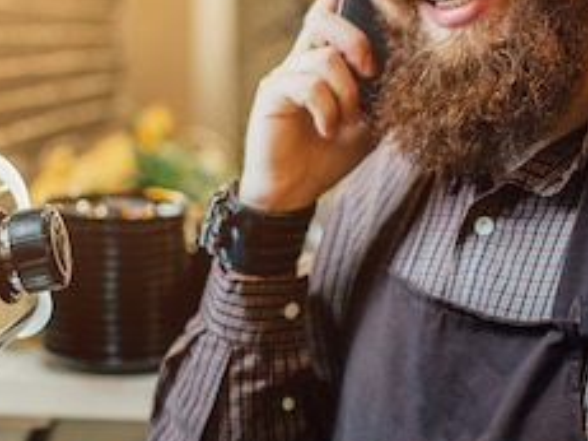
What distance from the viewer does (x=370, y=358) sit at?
1.34 m

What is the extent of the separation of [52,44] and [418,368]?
3.48 metres

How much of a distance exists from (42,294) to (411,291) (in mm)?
431

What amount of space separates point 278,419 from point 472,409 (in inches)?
9.7

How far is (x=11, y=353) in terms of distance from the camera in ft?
6.25

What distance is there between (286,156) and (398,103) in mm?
126

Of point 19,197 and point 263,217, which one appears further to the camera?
point 263,217

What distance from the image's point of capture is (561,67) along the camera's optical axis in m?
1.27

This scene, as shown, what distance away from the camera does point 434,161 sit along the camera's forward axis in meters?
1.33

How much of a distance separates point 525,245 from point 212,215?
34 centimetres

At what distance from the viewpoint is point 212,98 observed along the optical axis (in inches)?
284

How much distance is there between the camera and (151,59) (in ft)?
21.9

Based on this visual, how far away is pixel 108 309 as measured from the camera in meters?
1.76

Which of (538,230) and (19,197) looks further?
(538,230)

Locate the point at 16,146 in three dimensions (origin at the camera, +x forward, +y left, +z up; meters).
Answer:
(3.87, 0.84, 0.22)

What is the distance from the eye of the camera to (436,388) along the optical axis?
4.10ft

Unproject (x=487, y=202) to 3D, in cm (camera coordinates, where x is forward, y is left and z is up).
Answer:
(131, -19, 2)

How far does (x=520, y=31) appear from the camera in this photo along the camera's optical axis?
1248mm

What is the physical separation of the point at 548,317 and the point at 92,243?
2.34 ft

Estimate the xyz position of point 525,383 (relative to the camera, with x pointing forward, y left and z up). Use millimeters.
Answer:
(1170, -206, -146)
